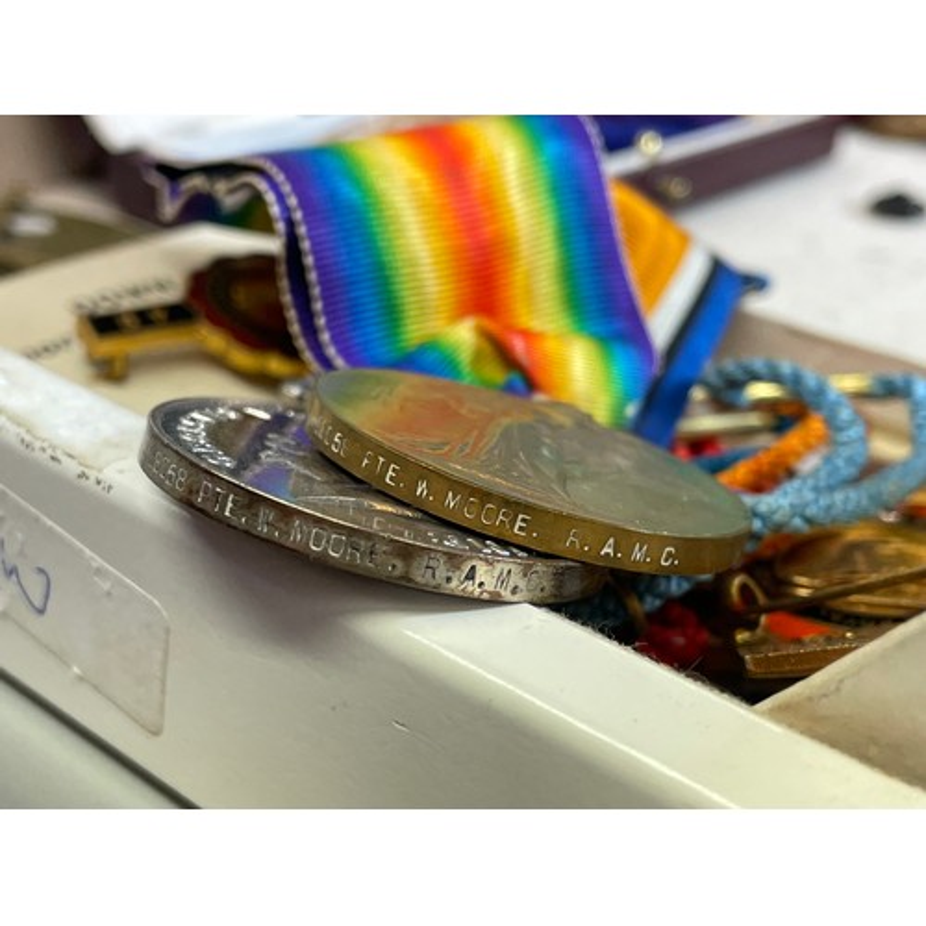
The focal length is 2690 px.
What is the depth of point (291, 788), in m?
0.209
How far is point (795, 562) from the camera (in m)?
0.234
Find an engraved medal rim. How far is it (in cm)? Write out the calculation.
Position in the image: (313, 519)
Opposite edges: (143, 441), (584, 597)
Apparent size = √((584 − 143)² + (597 − 441)²) = 468 px
True size ≈ 3.5 cm
Depth = focal length × true size / apparent size = 2690 × 3.5 / 468 = 20.1 cm
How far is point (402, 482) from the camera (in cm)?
20.0
